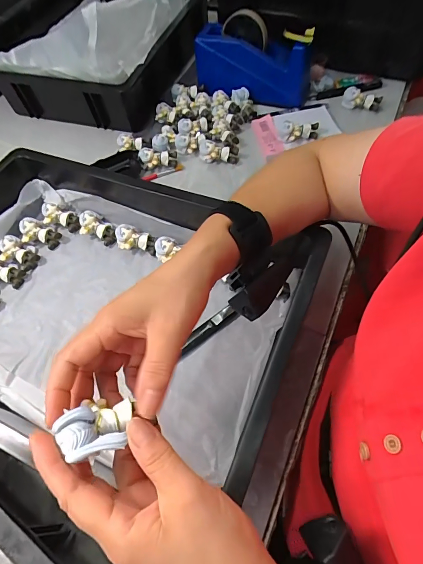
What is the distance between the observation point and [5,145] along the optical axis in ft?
1.994

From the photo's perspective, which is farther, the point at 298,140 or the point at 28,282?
the point at 298,140

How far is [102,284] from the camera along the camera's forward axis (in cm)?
45.5

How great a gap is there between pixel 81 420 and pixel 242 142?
479mm

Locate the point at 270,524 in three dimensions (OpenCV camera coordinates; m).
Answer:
(0.053, 0.219, 0.306)

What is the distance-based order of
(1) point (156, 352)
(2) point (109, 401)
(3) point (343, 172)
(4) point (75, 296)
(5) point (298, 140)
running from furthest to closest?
(5) point (298, 140) > (4) point (75, 296) > (3) point (343, 172) > (2) point (109, 401) > (1) point (156, 352)

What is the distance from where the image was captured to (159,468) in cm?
19.5

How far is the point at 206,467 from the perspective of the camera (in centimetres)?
32.7

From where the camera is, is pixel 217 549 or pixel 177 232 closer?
pixel 217 549

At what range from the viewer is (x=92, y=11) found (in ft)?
1.599

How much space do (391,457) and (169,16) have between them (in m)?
0.671

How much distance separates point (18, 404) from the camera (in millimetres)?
370

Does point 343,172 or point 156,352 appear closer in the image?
point 156,352

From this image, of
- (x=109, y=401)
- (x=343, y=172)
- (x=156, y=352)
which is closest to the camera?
(x=156, y=352)

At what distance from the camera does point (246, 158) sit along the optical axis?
21.35 inches

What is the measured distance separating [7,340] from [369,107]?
638 mm

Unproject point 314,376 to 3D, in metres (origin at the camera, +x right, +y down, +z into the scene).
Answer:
(0.115, 0.105, 0.377)

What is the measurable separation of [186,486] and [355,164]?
0.305 m

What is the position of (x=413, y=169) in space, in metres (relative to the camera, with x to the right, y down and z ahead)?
(0.147, -0.082, 0.247)

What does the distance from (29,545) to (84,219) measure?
373mm

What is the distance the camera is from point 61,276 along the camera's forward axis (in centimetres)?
46.5

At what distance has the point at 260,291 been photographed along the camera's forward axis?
0.304 meters

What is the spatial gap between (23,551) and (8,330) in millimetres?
261
